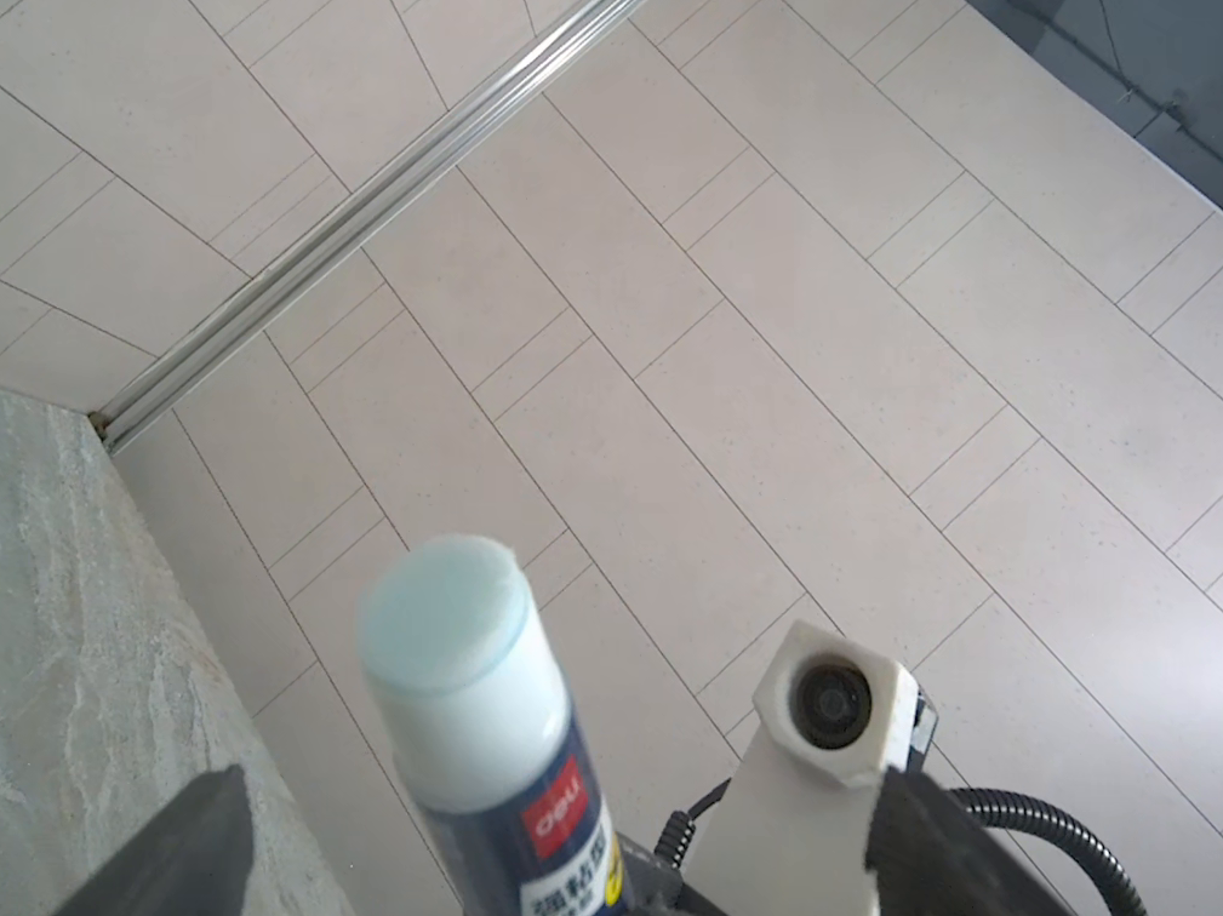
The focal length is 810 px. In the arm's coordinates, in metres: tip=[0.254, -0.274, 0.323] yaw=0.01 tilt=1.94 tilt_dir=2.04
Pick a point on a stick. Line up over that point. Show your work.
Stick: pixel (493, 742)
Where the gripper would land: below the image
Error right in the image ≈ -0.009 m
Error up in the image ≈ 0.009 m
Image right, in the arm's axes = (cos(yaw), sin(yaw)) = (cos(0.01), sin(0.01)) = (1.000, 0.010)
Image up, in the arm's axes = (-sin(yaw), cos(yaw)) = (-0.010, 1.000)
Move = error right × image right + error up × image up = -0.009 × (1.000, 0.010) + 0.009 × (-0.010, 1.000) = (-0.009, 0.009) m
Target = tip + move = (0.254, -0.274) + (-0.009, 0.009) = (0.245, -0.265) m
Distance to move = √((-0.009)² + 0.009²) = 0.013 m
Lined up before the move (within 0.02 m)? 0.013 < 0.02, so yes
